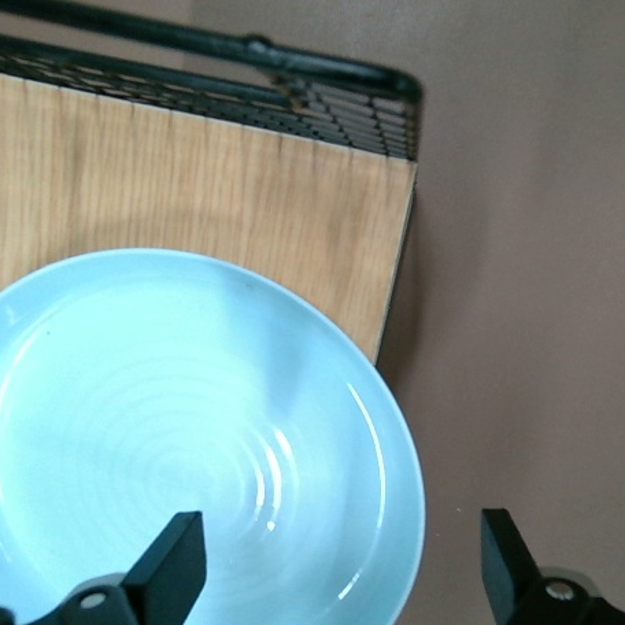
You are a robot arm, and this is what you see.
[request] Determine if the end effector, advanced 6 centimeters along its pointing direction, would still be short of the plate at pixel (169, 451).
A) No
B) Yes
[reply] A)
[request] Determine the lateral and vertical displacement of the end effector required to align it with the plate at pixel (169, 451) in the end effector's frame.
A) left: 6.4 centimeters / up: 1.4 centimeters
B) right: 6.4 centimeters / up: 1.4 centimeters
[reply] A)
